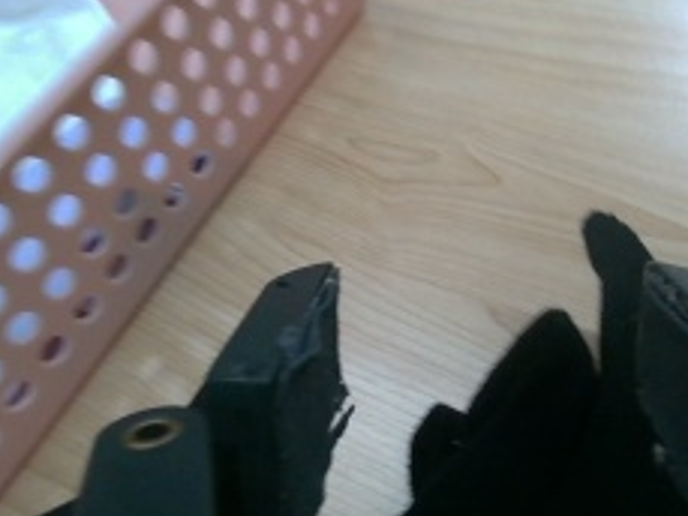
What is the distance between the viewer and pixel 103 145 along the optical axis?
192 millimetres

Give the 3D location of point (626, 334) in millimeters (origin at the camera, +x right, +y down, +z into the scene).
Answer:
(87, 24, 192)

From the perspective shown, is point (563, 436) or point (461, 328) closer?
point (563, 436)

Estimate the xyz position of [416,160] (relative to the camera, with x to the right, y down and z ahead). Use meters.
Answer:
(0.028, -0.037, 0.245)

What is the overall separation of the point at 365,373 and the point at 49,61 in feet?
0.673

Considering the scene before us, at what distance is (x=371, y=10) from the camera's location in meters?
0.294

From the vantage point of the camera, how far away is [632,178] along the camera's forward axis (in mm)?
221

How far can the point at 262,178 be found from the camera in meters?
0.254

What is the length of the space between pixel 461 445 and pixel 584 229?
85 millimetres

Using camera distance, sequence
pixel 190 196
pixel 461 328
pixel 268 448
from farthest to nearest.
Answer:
1. pixel 190 196
2. pixel 461 328
3. pixel 268 448

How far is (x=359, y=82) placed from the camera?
0.271m

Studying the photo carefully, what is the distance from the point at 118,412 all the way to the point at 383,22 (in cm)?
19.0

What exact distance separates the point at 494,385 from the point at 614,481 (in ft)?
0.141

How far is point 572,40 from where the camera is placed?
262 millimetres

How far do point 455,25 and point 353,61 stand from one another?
0.154 ft

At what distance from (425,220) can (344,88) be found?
0.075 meters

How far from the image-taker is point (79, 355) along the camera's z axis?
21.4cm

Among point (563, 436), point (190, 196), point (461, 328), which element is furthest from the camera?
point (190, 196)

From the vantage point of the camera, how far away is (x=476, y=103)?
0.254 meters

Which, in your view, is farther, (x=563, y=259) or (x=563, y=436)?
(x=563, y=259)

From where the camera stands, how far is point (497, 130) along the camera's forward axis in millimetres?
245

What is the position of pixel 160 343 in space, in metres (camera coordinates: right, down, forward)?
(-0.059, 0.028, 0.224)

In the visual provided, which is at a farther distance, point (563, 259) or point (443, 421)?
point (563, 259)
